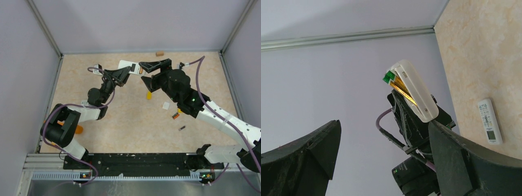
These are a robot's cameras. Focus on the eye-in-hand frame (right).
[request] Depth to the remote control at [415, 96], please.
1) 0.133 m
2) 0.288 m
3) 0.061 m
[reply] 1)
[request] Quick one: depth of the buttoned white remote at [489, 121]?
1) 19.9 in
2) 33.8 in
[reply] 1)
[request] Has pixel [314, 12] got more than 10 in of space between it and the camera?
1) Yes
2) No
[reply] 1)
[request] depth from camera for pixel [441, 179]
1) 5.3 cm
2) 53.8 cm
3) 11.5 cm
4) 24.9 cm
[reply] 3)
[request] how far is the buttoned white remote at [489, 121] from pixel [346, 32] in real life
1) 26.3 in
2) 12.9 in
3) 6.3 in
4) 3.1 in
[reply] 1)
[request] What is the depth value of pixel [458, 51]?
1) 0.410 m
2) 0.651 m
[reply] 2)
